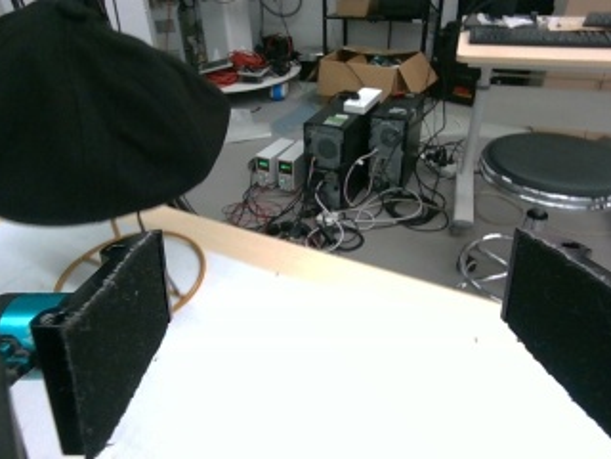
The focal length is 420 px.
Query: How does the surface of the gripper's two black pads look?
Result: Rough and fuzzy, with worn edges
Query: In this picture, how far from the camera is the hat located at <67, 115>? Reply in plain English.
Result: 10.8 inches or so.
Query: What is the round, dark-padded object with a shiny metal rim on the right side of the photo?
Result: It is a stool with a round padded seat.
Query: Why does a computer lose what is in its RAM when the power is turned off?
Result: Ordinary RAM is volatile, so it needs constant power to hold its data.
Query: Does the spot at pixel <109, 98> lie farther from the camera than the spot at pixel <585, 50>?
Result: no
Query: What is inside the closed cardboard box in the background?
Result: The cardboard box isn't closed; its flaps are open.
